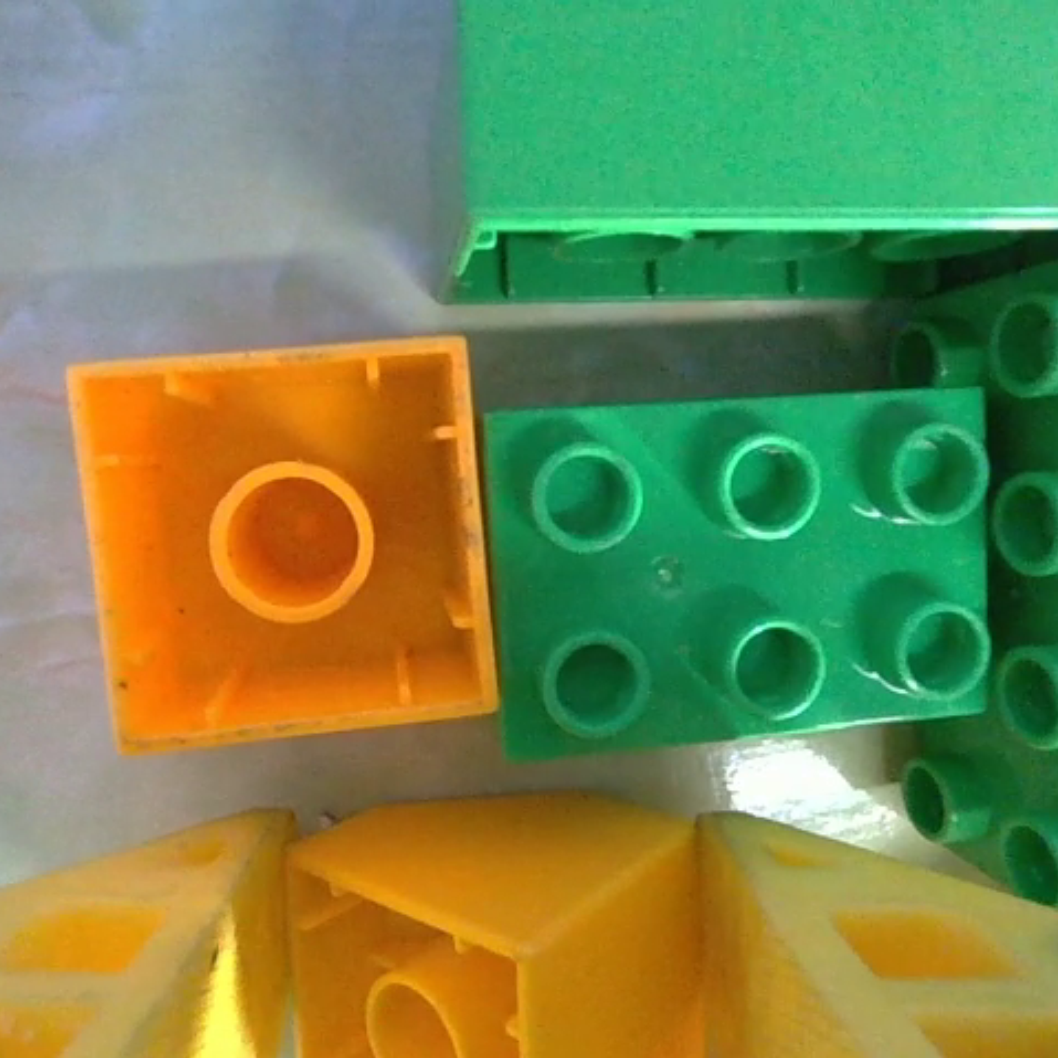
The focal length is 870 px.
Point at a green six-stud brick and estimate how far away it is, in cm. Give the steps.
Location: (749, 575)
Endpoints: (494, 587), (983, 554)
Size in pixels = sqrt((983 - 494)**2 + (587 - 554)**2) = 490 px
True size ~ 4.6 cm
Depth = focal length * true size / size in pixels = 870 * 4.6 / 490 = 8.2 cm
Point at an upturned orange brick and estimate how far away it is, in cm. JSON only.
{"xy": [290, 542], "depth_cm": 8.6}
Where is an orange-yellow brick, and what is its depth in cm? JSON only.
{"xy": [484, 906], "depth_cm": 7.2}
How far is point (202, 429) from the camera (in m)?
0.08
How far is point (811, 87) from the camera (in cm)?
6.4
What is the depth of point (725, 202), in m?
0.06
